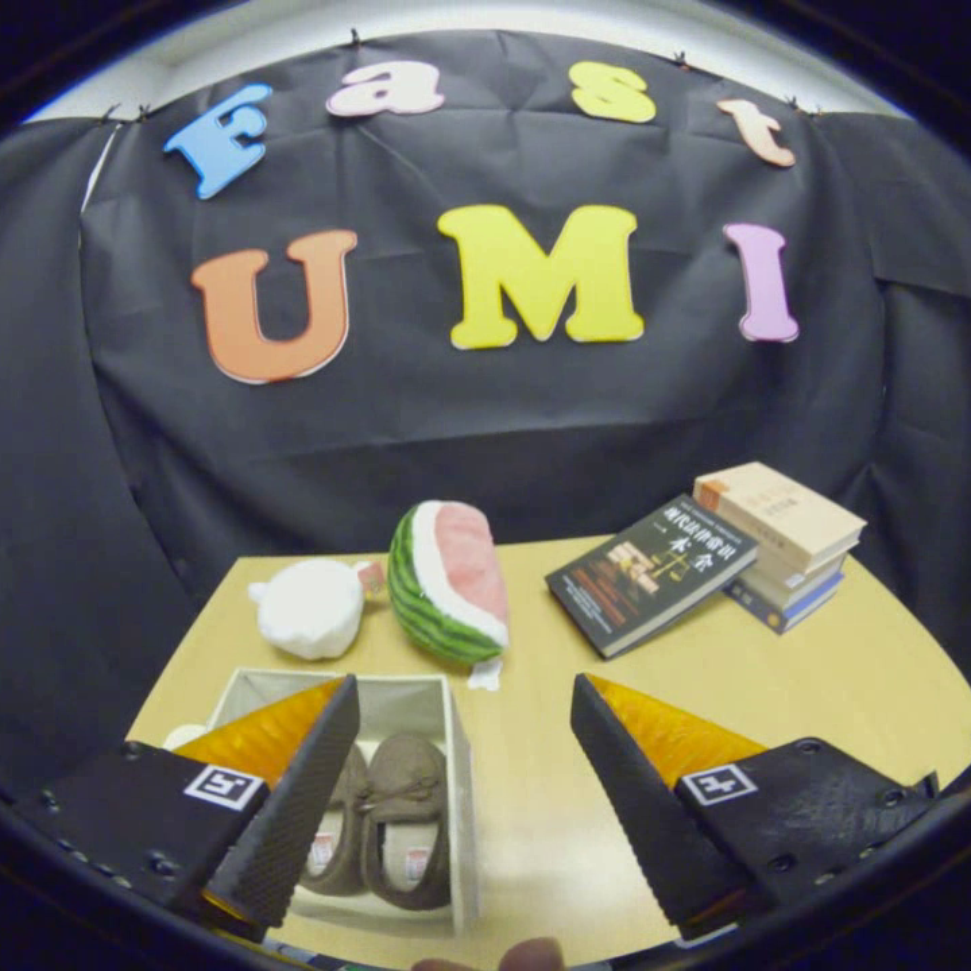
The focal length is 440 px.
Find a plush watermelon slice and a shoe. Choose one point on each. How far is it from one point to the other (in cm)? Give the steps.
Plush watermelon slice: pixel (444, 571), depth ≈ 49.1 cm
Shoe: pixel (407, 766), depth ≈ 31.7 cm
Offset across the image ≈ 18.6 cm
Depth offset = 49.1 − 31.7 = 17.4 cm
Straight-line distance = √(offset across the image² + depth offset²) = √(18.6² + 17.4²) = 25.5 cm
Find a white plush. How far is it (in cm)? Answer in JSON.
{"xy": [312, 595], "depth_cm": 48.7}
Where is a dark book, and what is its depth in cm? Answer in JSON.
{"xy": [677, 554], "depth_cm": 53.7}
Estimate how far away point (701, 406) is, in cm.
76.4
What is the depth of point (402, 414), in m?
0.759
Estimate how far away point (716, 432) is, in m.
0.790
